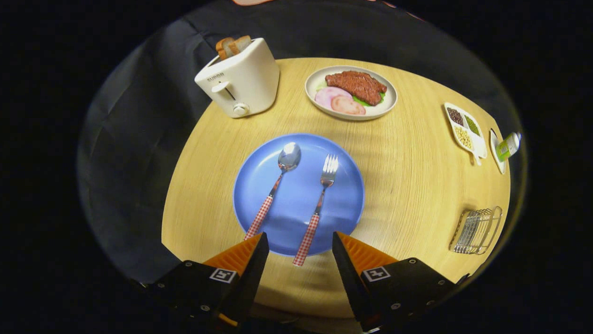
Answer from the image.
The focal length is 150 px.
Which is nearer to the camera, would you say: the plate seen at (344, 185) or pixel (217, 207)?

The plate seen at (344, 185).

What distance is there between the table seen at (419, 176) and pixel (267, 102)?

Around 34.4 centimeters.

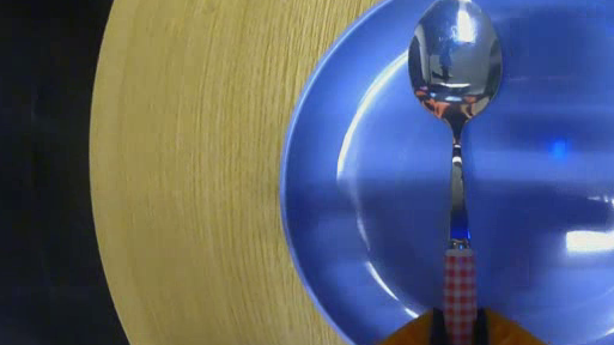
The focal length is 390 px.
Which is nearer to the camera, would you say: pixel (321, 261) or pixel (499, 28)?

Pixel (499, 28).

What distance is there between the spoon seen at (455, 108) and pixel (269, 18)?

Around 12.8 centimeters.

